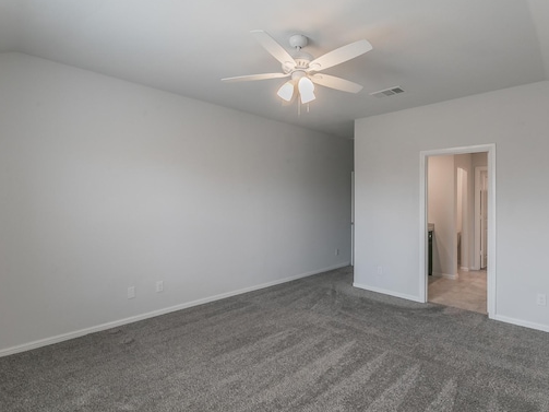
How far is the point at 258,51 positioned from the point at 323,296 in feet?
10.7

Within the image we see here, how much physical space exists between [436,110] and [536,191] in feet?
4.97

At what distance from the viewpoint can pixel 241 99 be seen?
4.07 metres

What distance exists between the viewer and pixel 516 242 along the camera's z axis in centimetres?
326

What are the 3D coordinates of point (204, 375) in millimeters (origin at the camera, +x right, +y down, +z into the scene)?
(-539, 1334, 2550)

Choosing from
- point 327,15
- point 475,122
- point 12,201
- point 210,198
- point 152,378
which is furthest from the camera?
point 210,198

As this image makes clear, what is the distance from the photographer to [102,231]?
3484 mm

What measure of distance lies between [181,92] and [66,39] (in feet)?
4.31

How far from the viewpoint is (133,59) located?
3013 mm

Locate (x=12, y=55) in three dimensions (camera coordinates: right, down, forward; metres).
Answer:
(-2.31, -1.34, 2.97)

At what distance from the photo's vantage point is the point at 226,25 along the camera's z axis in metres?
2.31

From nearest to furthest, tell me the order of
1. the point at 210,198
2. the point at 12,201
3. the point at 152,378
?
the point at 152,378 < the point at 12,201 < the point at 210,198

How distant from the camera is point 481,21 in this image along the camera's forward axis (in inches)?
79.5

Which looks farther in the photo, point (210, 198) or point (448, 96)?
point (210, 198)

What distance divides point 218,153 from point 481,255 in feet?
17.6

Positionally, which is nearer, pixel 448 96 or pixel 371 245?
pixel 448 96

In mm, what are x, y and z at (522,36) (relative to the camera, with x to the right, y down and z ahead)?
(1865, -1273, 2164)

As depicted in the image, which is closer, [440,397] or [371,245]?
[440,397]

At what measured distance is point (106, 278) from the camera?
3.53 meters

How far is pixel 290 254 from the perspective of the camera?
211 inches

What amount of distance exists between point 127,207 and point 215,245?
1.24 m

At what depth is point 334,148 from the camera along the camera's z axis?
615cm

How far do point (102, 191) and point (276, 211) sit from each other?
251 centimetres
